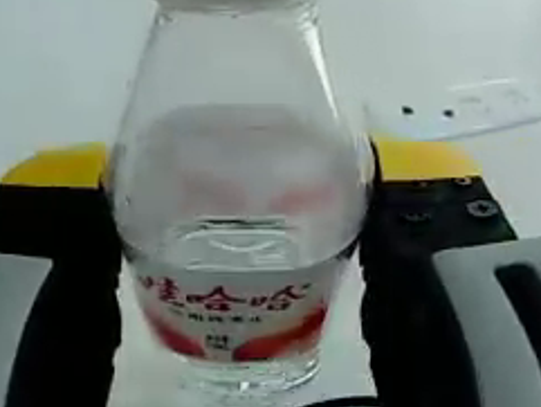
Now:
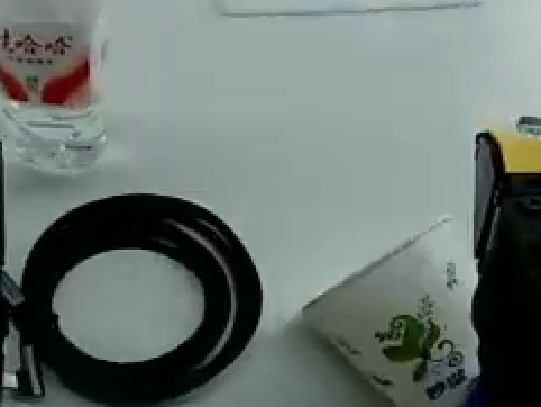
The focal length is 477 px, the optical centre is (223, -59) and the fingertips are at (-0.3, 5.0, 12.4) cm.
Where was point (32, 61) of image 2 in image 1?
[221, 319]
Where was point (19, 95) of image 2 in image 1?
[189, 351]
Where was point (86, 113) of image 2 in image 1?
[299, 360]
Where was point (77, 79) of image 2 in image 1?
[300, 332]
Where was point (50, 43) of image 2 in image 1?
[263, 297]
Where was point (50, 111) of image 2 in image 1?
[242, 365]
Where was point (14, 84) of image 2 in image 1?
[182, 341]
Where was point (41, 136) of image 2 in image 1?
[217, 374]
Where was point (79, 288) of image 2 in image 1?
out of view
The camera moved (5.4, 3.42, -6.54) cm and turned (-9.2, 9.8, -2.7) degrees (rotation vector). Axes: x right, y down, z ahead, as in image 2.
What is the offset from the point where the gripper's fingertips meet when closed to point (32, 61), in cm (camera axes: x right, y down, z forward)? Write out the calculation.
Same point in image 1: (221, 319)
Lens distortion: too large to triangulate
Depth: about 17.7 cm
Right of the camera: about -7.7 cm
Down from the camera: about 4.8 cm
Offset = (right, down, depth) - fingertips = (-7.7, 4.8, 17.7) - (-0.3, 5.0, 12.4) = (-7.4, -0.2, 5.3) cm
Between the fingers? no
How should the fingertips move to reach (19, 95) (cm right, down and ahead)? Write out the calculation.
Same point in image 1: (189, 351)
Lens distortion: too large to triangulate
Depth: about 18.6 cm
Right of the camera: about -8.9 cm
Down from the camera: about 6.7 cm
Offset = (right, down, depth) - fingertips = (-8.9, 6.7, 18.6) - (-0.3, 5.0, 12.4) = (-8.6, 1.7, 6.2) cm
Between the fingers? no
